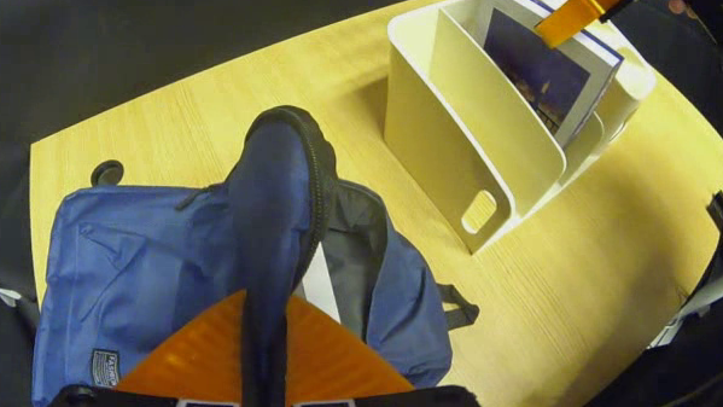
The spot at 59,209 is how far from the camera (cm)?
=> About 32.4 cm.
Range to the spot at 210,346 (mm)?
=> Somewhere near 102 mm.
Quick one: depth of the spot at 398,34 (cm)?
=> Around 37.7 cm.
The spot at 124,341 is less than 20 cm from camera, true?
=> no
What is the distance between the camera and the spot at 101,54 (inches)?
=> Close to 16.5 in.
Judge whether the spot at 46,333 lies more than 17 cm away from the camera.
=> yes
